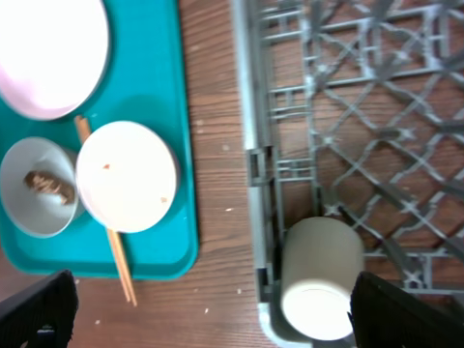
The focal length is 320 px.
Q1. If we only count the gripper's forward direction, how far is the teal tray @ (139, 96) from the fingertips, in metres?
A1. About 0.30m along the axis.

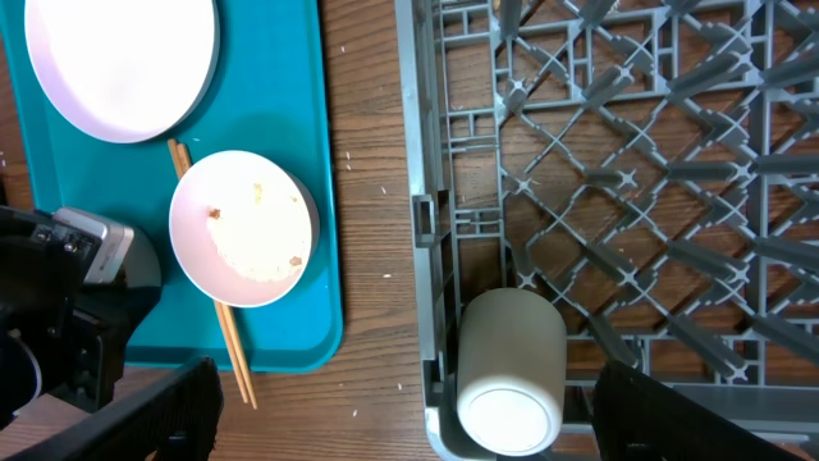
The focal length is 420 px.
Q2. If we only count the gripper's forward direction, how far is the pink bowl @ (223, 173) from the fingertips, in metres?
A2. About 0.24m along the axis.

